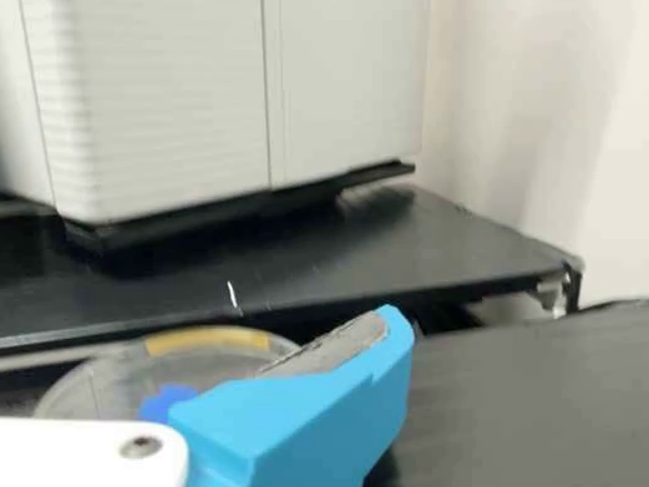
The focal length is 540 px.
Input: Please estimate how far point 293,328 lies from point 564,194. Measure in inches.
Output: 9.1
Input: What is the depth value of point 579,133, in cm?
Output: 37.6
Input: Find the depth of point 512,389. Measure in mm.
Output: 196
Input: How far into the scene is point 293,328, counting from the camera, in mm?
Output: 289
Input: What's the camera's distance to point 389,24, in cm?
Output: 42.8
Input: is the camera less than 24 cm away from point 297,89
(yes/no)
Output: no
